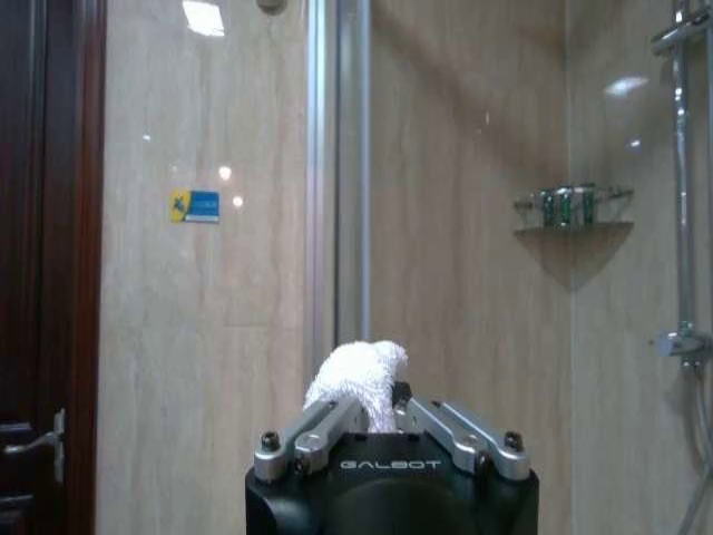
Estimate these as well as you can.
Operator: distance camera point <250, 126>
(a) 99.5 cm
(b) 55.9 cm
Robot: (a) 99.5 cm
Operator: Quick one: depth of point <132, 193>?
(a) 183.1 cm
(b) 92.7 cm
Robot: (b) 92.7 cm
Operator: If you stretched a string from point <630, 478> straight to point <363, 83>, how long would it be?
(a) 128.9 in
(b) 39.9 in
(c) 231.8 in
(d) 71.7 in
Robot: (b) 39.9 in
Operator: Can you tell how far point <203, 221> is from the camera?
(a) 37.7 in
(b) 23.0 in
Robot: (a) 37.7 in
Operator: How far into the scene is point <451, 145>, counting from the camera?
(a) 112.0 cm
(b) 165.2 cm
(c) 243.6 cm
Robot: (a) 112.0 cm
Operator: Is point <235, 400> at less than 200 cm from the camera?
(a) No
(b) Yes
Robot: (b) Yes
